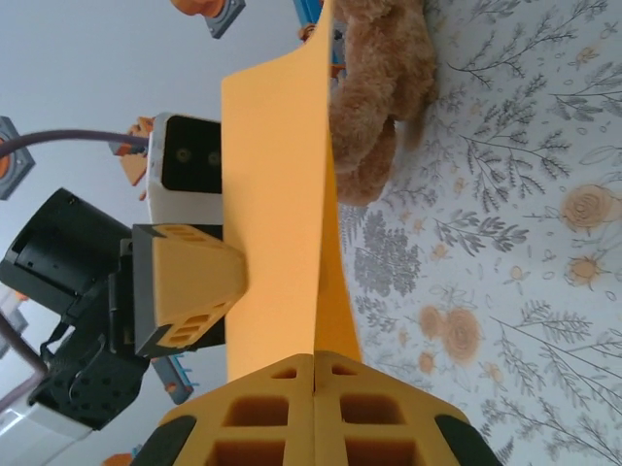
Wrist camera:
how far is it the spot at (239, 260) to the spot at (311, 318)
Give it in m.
0.043 meters
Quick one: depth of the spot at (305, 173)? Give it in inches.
4.2 inches
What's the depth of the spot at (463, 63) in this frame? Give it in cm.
35.3 centimeters
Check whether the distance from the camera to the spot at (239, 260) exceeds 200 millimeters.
no
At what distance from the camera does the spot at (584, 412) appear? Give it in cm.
21.9 centimeters
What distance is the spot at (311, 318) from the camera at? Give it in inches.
4.4 inches
